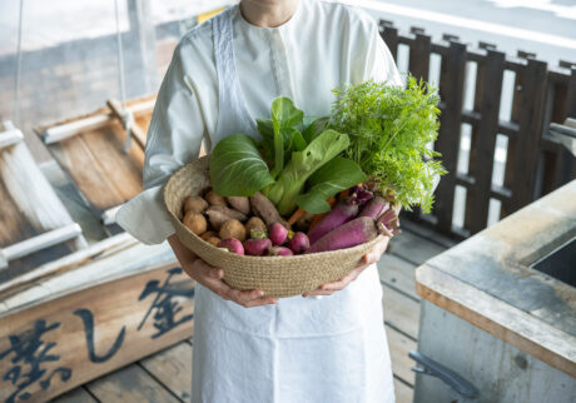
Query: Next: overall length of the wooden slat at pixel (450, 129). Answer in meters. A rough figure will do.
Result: 0.67
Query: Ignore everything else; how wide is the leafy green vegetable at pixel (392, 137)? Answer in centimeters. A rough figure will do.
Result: 19
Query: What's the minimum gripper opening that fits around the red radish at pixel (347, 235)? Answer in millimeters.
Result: 40
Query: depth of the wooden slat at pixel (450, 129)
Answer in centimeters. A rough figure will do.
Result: 356
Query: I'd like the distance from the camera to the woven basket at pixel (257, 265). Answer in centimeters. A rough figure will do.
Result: 169
